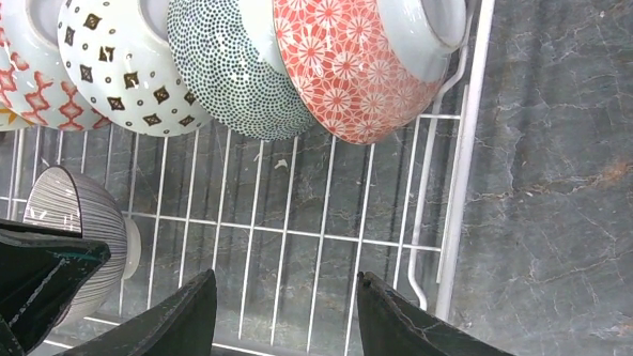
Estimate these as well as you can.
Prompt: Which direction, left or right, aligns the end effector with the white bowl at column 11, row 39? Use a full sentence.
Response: To reach the white bowl at column 11, row 39, the hand has to go left.

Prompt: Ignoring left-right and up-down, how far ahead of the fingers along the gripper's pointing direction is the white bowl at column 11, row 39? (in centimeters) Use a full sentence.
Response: To be level with the white bowl at column 11, row 39, the gripper must still advance 17.4 centimeters.

